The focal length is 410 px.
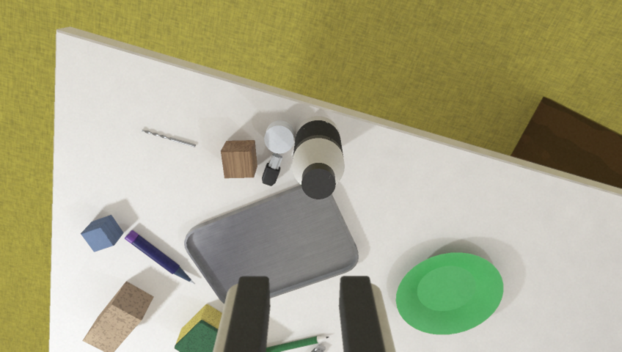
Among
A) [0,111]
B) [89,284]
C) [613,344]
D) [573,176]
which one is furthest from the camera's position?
[0,111]

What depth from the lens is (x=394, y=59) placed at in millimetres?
1206

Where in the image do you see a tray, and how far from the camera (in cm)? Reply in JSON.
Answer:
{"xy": [274, 243], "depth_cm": 52.0}

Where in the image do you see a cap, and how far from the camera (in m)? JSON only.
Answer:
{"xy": [279, 136], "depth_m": 0.441}

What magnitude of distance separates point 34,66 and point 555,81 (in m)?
1.575

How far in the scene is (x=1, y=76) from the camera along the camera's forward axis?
1239mm

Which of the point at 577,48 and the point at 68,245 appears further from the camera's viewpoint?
the point at 577,48

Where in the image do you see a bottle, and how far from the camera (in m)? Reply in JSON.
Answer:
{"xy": [317, 157], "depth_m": 0.365}

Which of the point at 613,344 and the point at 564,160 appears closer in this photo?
the point at 613,344

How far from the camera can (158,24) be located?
1170mm

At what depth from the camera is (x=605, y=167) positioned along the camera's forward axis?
951 mm

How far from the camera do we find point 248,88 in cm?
43.7

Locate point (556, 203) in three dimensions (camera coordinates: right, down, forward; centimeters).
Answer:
(29.9, 3.3, 49.4)

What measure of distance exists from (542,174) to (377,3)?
824mm

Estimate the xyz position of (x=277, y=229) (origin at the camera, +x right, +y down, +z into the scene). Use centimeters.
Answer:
(-4.2, 6.7, 51.1)

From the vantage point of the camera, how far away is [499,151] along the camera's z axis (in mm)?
1330

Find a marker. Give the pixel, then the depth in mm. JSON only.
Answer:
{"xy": [156, 255], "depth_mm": 518}

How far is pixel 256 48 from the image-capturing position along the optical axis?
1196 millimetres

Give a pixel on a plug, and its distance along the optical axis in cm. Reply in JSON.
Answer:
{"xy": [272, 170], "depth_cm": 46.4}

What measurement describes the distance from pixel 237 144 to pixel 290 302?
0.247 meters

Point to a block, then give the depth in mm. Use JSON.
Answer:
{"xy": [239, 159], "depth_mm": 437}

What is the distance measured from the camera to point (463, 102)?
1.260 m

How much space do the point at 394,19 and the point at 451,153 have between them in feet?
2.665
